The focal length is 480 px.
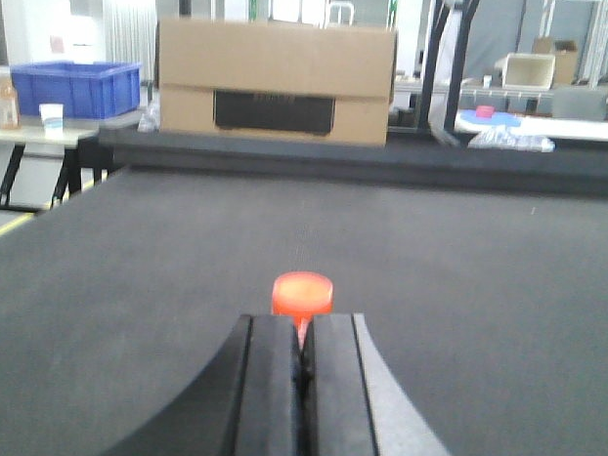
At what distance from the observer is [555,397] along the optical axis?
1.269ft

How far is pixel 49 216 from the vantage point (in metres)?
0.72

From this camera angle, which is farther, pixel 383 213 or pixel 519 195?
pixel 519 195

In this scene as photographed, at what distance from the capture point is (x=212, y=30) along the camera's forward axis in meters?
0.90

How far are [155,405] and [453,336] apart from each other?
26.9 cm

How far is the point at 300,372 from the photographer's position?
0.09 metres

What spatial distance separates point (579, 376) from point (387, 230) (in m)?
0.34

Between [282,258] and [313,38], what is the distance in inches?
19.44

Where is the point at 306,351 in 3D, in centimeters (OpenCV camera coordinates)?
(0.0, 2.5, 9.8)

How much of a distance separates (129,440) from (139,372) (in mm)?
344

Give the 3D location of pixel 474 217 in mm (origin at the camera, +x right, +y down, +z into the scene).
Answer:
(280, -18, 805)

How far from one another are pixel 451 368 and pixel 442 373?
1.3 centimetres

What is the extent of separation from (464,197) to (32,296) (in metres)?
0.72

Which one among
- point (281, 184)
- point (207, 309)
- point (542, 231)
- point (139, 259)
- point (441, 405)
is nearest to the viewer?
point (441, 405)

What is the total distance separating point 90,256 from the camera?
593mm

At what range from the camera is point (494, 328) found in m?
0.48

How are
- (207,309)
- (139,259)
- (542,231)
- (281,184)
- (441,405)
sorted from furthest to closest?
1. (281,184)
2. (542,231)
3. (139,259)
4. (207,309)
5. (441,405)

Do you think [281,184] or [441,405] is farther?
[281,184]

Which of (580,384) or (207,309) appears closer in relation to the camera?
(580,384)

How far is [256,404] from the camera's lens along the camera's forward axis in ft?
0.26

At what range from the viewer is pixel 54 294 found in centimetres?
50.2

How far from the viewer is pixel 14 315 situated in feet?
1.52

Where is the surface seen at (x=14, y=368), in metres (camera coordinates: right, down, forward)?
(-0.232, 0.112, 0.388)
